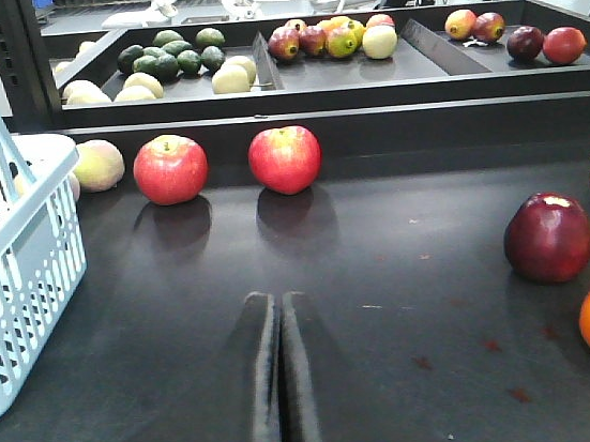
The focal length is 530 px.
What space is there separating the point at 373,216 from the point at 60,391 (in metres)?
0.40

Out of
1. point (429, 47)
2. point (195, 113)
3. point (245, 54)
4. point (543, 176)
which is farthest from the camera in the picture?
point (245, 54)

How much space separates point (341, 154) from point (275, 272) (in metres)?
0.32

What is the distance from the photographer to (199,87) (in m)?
1.20

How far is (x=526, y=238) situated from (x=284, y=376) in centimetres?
46.5

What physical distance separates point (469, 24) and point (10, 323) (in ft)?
4.38

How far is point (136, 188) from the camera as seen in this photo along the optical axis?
0.78 meters

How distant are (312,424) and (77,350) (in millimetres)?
474

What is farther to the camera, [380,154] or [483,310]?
[380,154]

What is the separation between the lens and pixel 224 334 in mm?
500

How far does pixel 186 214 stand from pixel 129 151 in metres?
0.18

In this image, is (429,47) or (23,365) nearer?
(23,365)

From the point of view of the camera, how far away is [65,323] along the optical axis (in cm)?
52.3

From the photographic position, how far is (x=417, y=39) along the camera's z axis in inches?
56.24

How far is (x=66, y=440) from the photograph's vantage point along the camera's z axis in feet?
1.34

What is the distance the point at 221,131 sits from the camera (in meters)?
0.80

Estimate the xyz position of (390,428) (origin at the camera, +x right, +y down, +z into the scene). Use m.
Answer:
(0.012, 0.027, 0.071)

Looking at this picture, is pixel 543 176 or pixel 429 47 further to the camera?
pixel 429 47

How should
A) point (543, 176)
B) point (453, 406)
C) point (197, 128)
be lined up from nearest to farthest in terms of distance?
point (453, 406) → point (543, 176) → point (197, 128)

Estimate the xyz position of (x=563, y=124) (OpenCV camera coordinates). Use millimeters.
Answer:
(411, -148, 826)

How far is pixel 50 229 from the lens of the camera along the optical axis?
48.7cm

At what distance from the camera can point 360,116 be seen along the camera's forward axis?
0.80m

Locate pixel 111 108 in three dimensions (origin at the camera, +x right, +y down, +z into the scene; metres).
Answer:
(-0.311, -0.191, 0.886)
